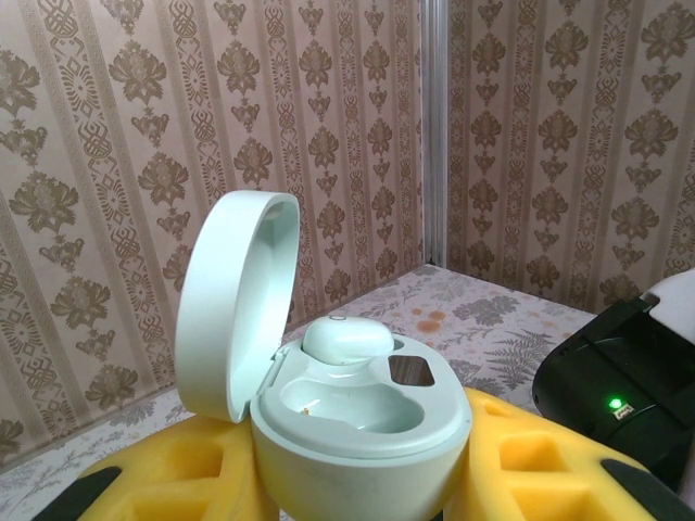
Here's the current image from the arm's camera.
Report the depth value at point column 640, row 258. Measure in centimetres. 69.7 centimetres
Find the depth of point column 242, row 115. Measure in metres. 0.639 metres
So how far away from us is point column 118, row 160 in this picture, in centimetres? 54.3 centimetres
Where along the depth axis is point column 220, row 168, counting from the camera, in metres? 0.636 metres
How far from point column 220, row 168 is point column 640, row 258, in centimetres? 69.3 centimetres
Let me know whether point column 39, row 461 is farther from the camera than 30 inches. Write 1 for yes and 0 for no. 0
